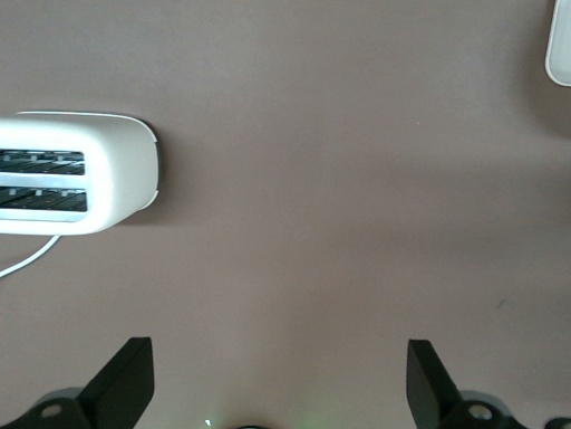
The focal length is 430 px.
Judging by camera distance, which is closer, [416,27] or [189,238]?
[416,27]

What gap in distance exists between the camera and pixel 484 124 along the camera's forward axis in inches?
23.82

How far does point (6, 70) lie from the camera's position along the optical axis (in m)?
0.61

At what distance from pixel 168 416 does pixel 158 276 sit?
24.9 cm

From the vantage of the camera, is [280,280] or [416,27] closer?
[416,27]

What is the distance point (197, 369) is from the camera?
71.6cm

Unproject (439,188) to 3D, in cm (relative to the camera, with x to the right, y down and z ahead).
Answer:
(22.9, -3.9, 63.0)

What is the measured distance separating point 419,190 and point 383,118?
0.392 ft

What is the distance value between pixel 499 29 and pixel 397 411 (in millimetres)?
614

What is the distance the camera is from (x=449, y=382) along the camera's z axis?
0.12 m

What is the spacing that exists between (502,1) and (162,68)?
1.569ft

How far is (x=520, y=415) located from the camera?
71.8cm

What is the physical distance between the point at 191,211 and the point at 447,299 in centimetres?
42.0

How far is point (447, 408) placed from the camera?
113 mm

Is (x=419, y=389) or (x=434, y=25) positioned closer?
(x=419, y=389)

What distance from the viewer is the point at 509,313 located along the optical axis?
26.53 inches

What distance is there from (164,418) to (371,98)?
0.61 meters

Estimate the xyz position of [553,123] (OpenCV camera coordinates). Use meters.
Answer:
(0.389, -0.132, 0.601)

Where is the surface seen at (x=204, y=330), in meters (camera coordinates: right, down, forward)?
(-0.128, 0.183, 0.699)

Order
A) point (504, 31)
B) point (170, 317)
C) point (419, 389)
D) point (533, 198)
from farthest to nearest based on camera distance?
point (170, 317) > point (533, 198) > point (504, 31) > point (419, 389)

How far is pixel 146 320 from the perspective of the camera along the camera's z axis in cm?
69.8

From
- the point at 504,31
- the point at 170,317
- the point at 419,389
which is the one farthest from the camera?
the point at 170,317

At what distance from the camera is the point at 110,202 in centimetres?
50.3
